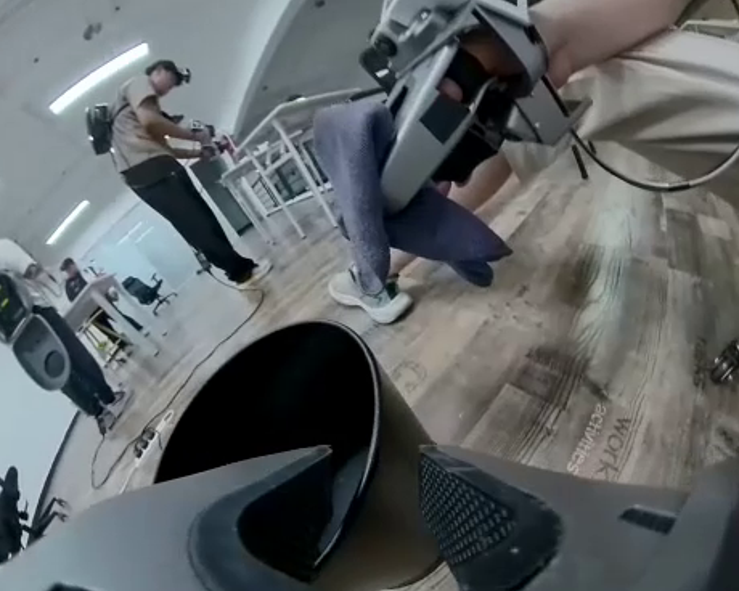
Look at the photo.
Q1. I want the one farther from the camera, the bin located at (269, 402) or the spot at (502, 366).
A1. the spot at (502, 366)

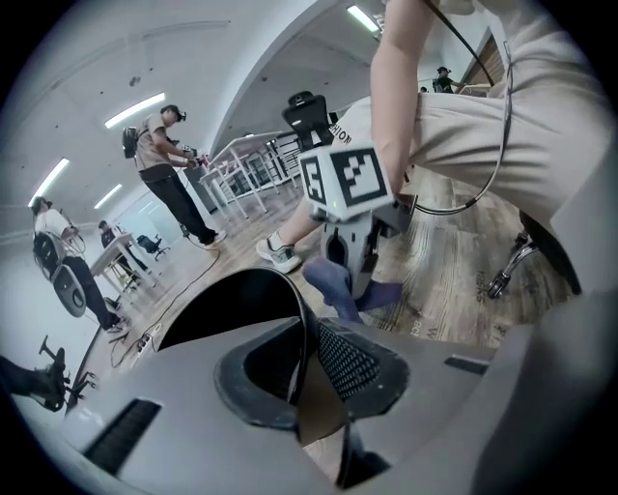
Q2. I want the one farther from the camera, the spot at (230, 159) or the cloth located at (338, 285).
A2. the spot at (230, 159)

